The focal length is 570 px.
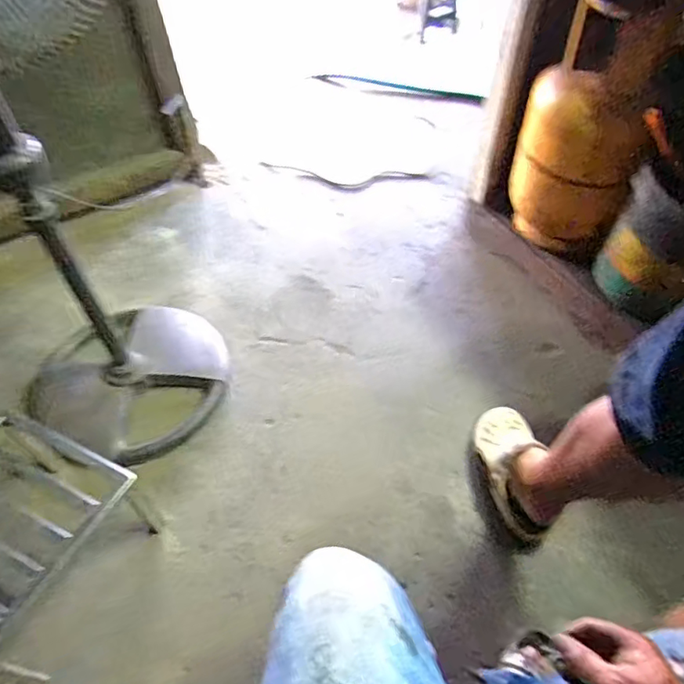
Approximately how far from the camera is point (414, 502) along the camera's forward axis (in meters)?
1.13

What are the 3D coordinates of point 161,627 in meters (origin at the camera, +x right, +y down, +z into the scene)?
(-0.315, 0.510, 1.014)

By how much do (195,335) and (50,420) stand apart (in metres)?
0.35

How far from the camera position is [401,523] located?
43.49 inches

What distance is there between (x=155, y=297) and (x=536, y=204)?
100.1 cm

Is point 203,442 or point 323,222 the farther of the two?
point 323,222

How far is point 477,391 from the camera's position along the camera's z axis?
1330 mm

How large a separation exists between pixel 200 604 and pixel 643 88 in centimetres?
128.6

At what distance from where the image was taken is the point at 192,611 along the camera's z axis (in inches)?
40.75

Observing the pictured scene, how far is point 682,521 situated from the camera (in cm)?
97.2

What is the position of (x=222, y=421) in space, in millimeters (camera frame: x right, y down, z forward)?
(-259, 180, 1276)

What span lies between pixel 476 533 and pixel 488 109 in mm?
1017

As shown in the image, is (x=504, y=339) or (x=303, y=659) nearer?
(x=303, y=659)

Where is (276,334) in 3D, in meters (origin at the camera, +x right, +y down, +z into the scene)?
(-0.161, -0.014, 1.467)

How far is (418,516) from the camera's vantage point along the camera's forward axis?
3.649 feet

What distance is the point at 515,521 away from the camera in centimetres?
106.0

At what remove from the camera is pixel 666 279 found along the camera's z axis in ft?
3.87

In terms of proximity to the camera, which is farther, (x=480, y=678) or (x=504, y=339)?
(x=504, y=339)

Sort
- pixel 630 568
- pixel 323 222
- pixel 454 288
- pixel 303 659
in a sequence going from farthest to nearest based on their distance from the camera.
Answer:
pixel 323 222, pixel 454 288, pixel 630 568, pixel 303 659

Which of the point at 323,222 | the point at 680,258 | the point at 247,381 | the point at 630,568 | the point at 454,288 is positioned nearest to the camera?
the point at 630,568

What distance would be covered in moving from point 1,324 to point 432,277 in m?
1.04

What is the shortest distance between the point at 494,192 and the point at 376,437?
2.436 ft

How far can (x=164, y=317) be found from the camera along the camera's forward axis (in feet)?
4.60
